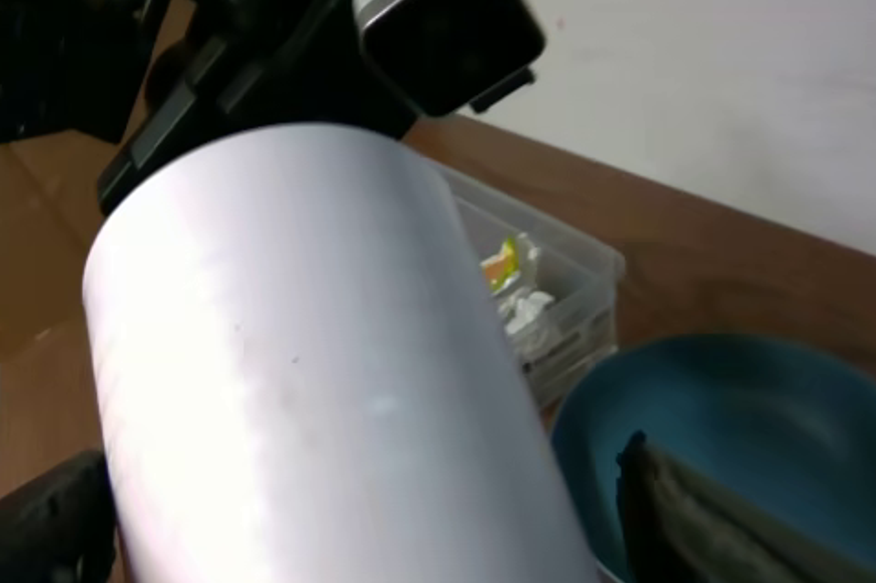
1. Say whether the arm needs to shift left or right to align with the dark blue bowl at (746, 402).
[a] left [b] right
[b]
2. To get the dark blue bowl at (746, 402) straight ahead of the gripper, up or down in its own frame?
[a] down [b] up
[a]
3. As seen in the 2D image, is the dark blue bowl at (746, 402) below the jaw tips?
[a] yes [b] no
[b]
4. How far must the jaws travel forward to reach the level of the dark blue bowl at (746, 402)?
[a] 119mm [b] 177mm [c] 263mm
[c]
